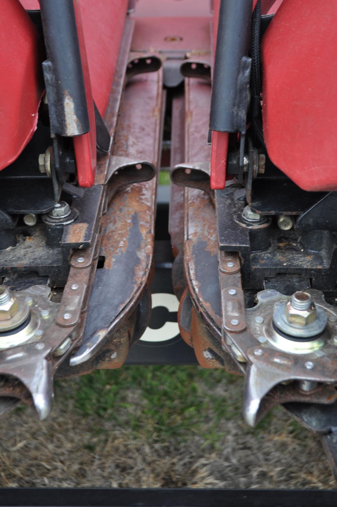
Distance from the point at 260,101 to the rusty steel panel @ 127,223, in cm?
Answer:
Around 24.7 centimeters, point to point.
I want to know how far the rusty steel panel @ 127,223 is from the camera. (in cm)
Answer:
Depth: 109.9 centimeters.
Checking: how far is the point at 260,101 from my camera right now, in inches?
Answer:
It's 39.0 inches away.
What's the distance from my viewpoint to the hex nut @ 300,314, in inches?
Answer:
The depth is 33.4 inches.
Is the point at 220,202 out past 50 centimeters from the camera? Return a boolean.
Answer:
true
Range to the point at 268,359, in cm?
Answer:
It's about 83.0 centimeters away.
